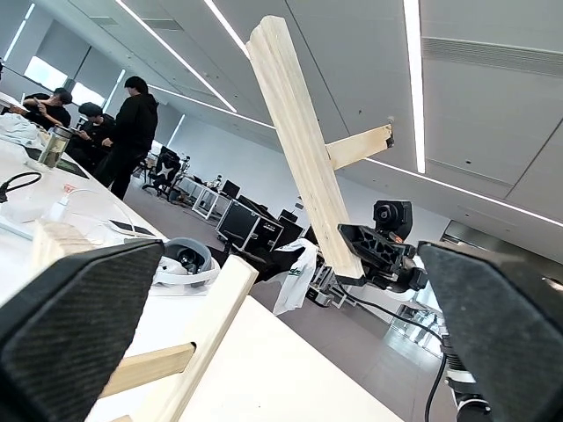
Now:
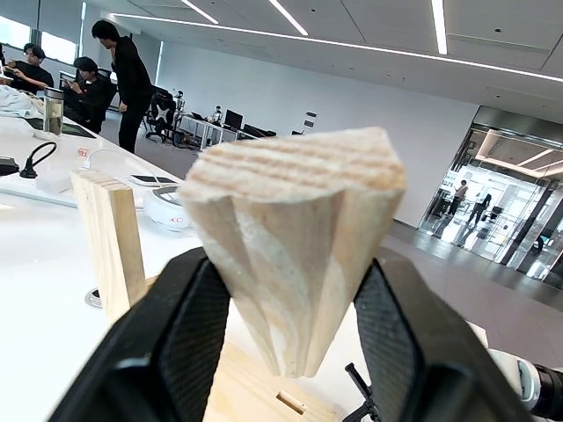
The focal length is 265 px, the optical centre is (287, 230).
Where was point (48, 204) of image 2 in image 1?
[5, 231]
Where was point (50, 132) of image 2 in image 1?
[44, 164]
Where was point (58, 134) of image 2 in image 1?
[51, 168]
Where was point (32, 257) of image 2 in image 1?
out of view
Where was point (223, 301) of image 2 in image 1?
on the gripper
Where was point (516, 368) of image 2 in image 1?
out of view
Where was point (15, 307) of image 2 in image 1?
out of view
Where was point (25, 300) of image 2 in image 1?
out of view
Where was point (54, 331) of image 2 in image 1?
out of view
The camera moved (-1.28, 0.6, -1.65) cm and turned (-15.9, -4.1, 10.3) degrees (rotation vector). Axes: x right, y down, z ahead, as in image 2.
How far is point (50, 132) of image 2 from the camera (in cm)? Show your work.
Match in image 1: (44, 164)
Lens distortion: small
Without the rotation = (44, 164) rotated by (15.9, 4.1, -10.3) degrees = (43, 132)
Parallax in x = 43 - 50 = -7 px, too small to triangulate
Estimated depth ≈ 113.0 cm
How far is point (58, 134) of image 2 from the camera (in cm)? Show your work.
Match in image 1: (51, 168)
Lens distortion: small
Without the rotation = (51, 168) rotated by (15.9, 4.1, -10.3) degrees = (52, 135)
Parallax in x = 52 - 58 = -6 px, too small to triangulate
Estimated depth ≈ 114.7 cm
